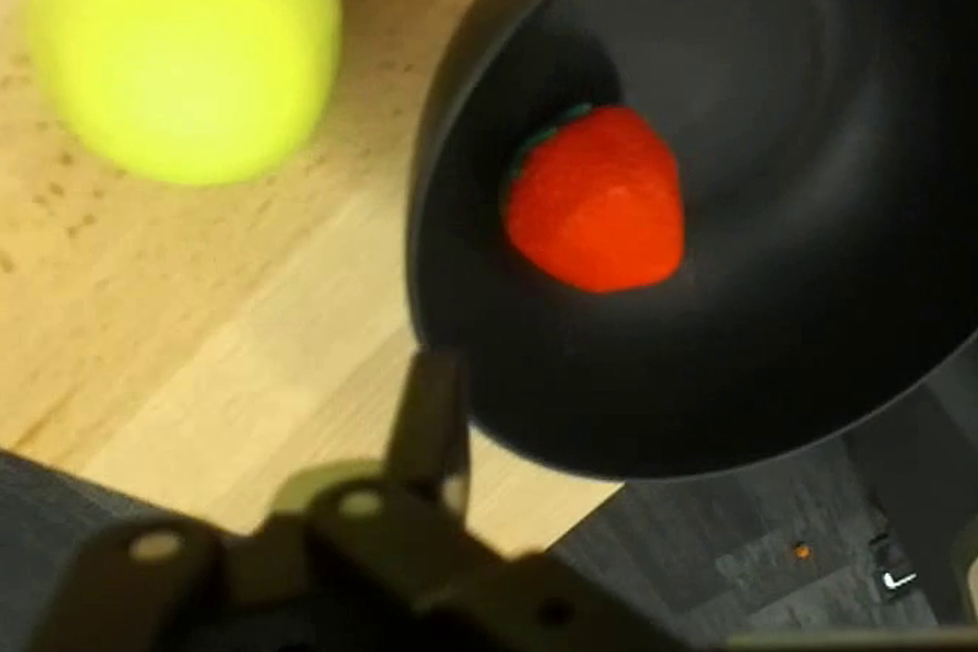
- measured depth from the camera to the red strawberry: 25 centimetres
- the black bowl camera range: 32 centimetres
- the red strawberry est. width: 4 centimetres
